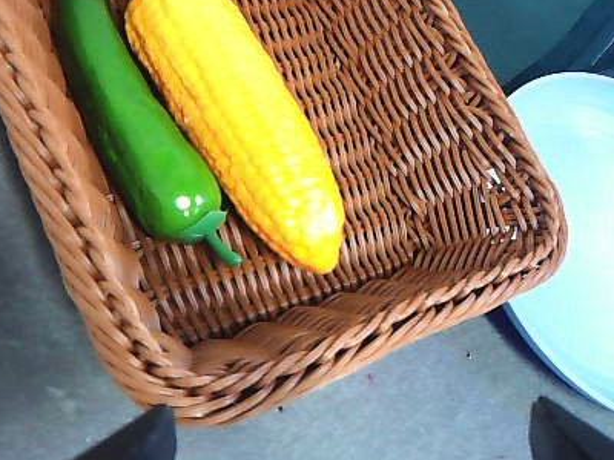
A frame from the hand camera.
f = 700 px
The horizontal offset in the image from the tool tip to the brown wicker basket at <467, 114> is 5 centimetres to the right.
In the tool frame, the up-or-down offset from the tool line to the brown wicker basket at <467, 114> is 2 centimetres up.
The yellow corn at <238, 114> sits 17 centimetres from the gripper's fingertips.
The green pepper at <131, 114> lies roughly 19 centimetres from the fingertips.
Along where the gripper points, the separation between its tips and the brown wicker basket at <467, 114> is 22 centimetres.
